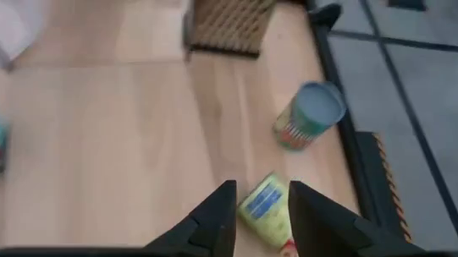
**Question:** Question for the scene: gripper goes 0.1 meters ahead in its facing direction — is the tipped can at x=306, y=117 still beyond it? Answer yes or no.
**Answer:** yes

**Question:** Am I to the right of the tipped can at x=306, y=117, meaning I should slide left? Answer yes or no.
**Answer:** no

